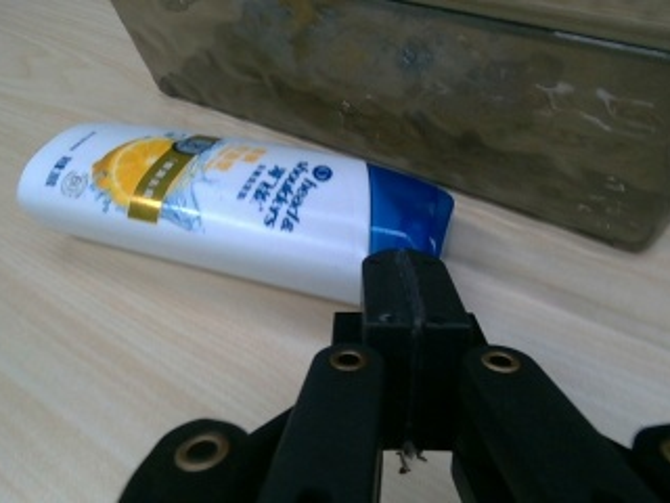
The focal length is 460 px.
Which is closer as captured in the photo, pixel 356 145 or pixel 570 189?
pixel 570 189

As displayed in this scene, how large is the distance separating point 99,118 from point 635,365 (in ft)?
0.90

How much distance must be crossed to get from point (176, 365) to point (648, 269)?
174mm

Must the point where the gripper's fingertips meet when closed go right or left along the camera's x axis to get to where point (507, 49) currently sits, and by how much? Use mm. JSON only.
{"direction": "right", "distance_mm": 36}

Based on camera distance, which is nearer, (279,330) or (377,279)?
(377,279)

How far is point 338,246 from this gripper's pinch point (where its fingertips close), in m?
0.04

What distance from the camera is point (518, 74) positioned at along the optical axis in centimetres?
13.3

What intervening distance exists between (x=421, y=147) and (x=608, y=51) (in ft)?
0.25

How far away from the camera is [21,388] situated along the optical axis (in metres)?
0.17

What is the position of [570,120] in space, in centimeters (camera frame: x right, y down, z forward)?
(7.2, -4.0, 13.5)

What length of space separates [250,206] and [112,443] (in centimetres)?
9.1

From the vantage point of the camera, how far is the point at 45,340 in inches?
7.06

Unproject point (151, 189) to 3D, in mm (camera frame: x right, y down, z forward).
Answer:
(-67, -23, 169)

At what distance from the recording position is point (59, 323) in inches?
7.20

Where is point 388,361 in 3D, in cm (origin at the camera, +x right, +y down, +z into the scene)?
(0.9, 1.8, 7.5)

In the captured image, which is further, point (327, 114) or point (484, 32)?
point (327, 114)

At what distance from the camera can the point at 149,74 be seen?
10.71 inches

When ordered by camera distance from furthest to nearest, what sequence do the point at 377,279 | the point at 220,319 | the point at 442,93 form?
the point at 220,319
the point at 442,93
the point at 377,279

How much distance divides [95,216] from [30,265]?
0.178 feet

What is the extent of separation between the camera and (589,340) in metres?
0.15

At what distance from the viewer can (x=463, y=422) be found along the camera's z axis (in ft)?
0.23

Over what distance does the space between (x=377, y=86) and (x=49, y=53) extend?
0.25 metres

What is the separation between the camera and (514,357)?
0.07 metres

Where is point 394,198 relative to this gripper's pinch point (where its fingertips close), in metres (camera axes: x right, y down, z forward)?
(0.007, -0.025, 0.042)

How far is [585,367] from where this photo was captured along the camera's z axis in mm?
144

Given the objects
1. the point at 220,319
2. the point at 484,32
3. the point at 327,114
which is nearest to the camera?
the point at 484,32

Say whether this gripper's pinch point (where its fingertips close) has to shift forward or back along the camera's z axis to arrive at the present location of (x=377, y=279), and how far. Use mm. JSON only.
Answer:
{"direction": "back", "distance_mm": 22}
